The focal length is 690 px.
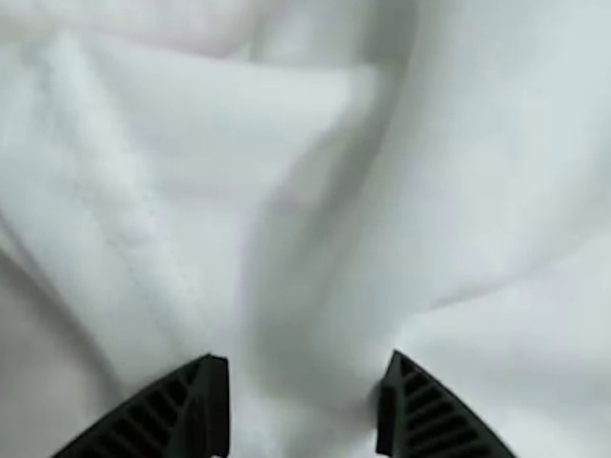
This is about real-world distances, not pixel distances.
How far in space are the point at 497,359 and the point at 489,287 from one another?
0.018 metres

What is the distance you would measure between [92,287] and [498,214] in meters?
0.075

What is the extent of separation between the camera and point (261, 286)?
0.134 meters

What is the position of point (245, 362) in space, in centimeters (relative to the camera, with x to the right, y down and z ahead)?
(-1.2, 2.7, 13.8)

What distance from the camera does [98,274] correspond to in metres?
0.121

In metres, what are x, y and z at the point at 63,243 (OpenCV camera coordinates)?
(-0.042, 0.002, 0.118)

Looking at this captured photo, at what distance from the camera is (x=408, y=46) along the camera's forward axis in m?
0.120

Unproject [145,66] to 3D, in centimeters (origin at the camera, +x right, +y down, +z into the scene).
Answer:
(-2.5, -2.5, 10.9)

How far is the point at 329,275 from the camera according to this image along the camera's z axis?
132 millimetres

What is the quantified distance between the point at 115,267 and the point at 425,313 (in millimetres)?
62

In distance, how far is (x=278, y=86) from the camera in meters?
0.117

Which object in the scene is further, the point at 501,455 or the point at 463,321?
the point at 463,321

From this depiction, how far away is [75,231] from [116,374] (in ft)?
0.098

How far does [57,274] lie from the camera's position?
11.9cm

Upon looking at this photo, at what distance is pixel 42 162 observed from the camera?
0.113m

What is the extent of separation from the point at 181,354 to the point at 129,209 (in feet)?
0.100

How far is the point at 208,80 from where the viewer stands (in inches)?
4.42

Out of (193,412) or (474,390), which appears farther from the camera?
(474,390)

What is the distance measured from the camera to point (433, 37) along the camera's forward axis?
11.8 cm

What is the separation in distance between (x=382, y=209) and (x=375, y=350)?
0.091 ft

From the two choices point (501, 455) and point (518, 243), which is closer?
point (501, 455)
